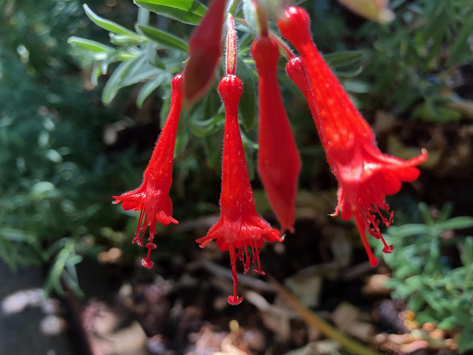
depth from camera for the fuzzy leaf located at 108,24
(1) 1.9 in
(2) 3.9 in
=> (2) 3.9 in
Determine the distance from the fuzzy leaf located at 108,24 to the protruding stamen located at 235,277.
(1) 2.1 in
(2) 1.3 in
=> (1) 2.1 in
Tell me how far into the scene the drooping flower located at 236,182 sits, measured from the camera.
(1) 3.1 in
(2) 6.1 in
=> (1) 3.1 in
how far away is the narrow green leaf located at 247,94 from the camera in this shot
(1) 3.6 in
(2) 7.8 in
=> (1) 3.6 in
